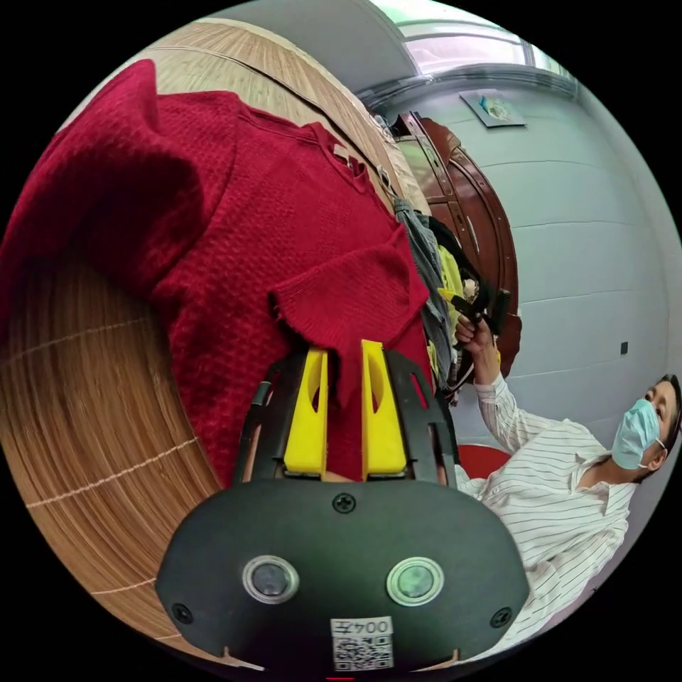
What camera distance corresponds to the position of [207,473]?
0.092 m

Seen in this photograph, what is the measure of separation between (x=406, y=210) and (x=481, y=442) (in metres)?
2.059

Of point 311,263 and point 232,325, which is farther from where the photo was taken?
point 311,263

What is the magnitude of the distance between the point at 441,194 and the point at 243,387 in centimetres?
176.4

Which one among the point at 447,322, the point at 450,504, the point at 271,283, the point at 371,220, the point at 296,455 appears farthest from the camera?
the point at 447,322

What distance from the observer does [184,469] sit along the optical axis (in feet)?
0.263

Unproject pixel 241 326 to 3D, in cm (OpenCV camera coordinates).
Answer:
(-6.6, -1.3, 11.9)

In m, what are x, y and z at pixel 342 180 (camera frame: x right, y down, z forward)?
(-0.001, -0.287, 0.277)

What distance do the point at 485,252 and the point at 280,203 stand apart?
1.691m

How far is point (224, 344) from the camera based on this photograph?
0.107 metres

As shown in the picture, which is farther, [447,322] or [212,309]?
[447,322]

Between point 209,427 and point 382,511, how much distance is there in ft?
0.322

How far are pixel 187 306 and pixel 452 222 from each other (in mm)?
1655

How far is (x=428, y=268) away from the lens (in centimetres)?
59.9

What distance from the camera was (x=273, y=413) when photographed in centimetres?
7.7

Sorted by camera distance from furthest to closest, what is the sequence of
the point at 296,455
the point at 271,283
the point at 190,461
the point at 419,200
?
the point at 419,200
the point at 271,283
the point at 190,461
the point at 296,455

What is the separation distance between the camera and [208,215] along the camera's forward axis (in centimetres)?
9.3

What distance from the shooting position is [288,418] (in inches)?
2.98

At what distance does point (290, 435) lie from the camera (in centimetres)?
7.0

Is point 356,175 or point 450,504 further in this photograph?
point 356,175

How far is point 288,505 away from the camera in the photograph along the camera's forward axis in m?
0.044

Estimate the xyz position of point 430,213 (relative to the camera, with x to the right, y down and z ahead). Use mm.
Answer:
(595, -910, 1119)

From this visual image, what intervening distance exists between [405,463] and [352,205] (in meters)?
0.366
